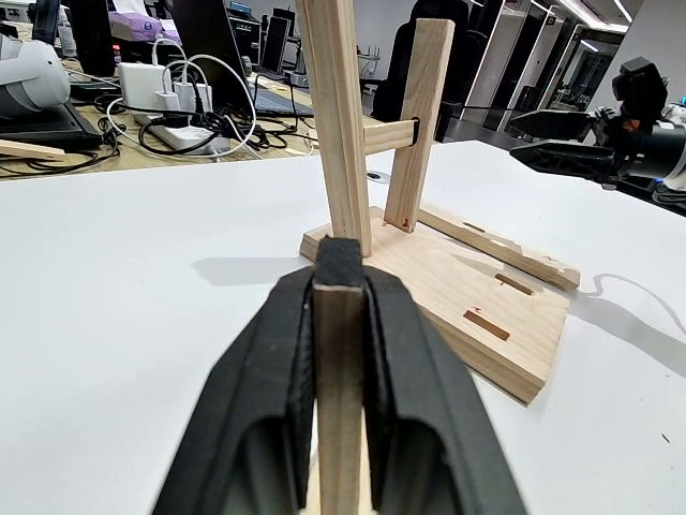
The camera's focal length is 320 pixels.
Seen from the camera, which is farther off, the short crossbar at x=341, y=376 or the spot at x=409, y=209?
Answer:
spot at x=409, y=209
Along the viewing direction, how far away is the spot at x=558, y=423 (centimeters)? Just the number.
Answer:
22.9
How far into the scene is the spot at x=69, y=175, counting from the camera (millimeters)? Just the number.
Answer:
370
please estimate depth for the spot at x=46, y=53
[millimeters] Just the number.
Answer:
429
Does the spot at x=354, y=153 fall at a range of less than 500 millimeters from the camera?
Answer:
yes
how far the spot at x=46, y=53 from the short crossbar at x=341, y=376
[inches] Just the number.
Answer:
24.3
